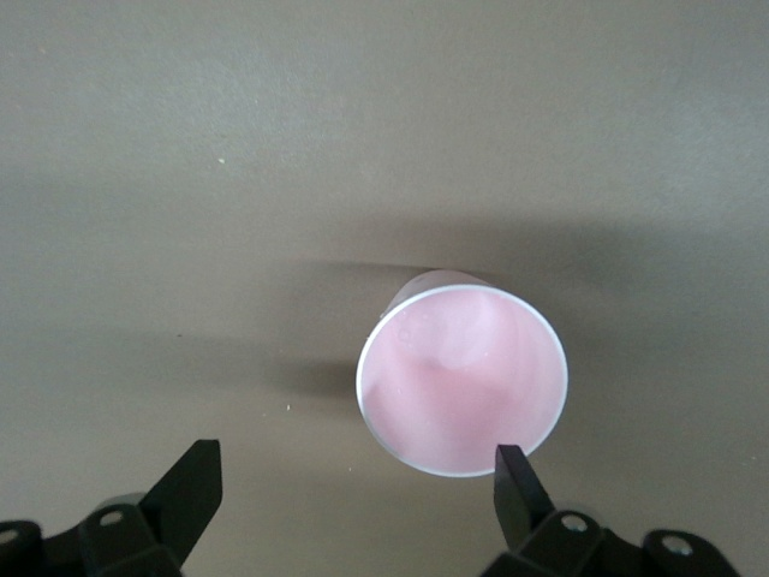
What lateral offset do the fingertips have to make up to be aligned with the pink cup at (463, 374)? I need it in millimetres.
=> About 50 millimetres to the right, I think.
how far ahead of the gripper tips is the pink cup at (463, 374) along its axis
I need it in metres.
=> About 0.084 metres along the axis.
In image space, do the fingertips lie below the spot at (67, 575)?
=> No.
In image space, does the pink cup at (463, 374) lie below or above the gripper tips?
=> In the shot, the pink cup at (463, 374) is above the gripper tips.
